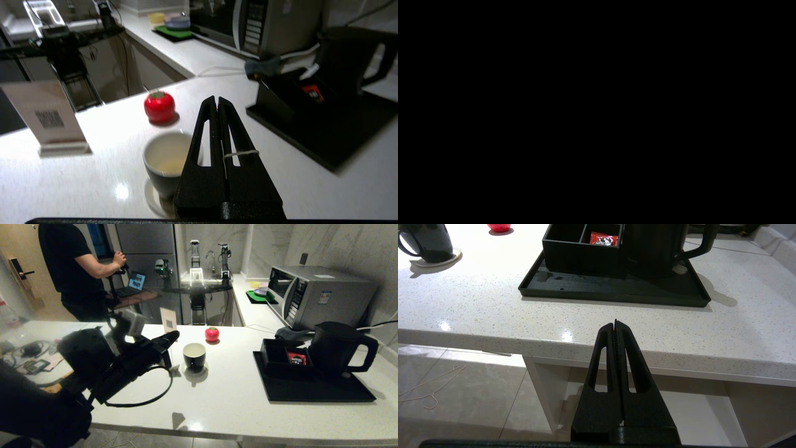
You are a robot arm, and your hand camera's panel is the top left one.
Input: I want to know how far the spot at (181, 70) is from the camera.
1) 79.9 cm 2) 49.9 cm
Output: 1) 79.9 cm
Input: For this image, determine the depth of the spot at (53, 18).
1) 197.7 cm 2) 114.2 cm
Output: 2) 114.2 cm
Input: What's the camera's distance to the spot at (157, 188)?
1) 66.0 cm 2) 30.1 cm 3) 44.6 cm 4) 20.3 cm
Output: 2) 30.1 cm
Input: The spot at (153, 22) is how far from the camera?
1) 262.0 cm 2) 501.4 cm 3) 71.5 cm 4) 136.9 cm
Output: 4) 136.9 cm
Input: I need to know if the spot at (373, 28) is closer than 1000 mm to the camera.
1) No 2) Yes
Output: 2) Yes
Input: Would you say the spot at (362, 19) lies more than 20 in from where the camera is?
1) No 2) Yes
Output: 2) Yes
